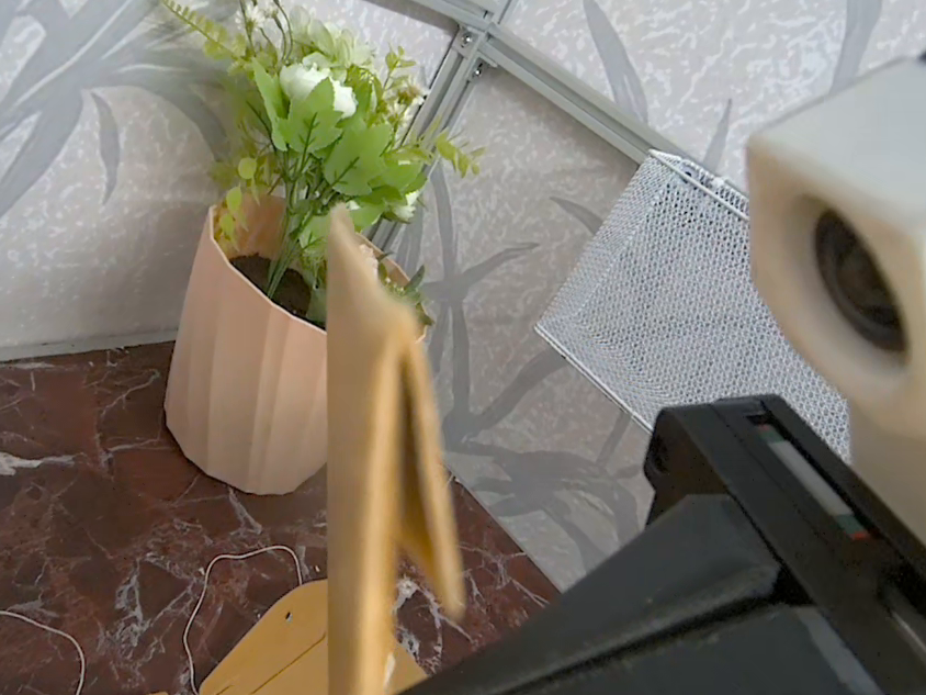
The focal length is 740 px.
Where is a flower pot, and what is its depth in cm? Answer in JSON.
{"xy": [249, 355], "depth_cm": 55.3}
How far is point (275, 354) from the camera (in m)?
0.545
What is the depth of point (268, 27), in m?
0.583
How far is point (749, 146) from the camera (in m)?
0.093
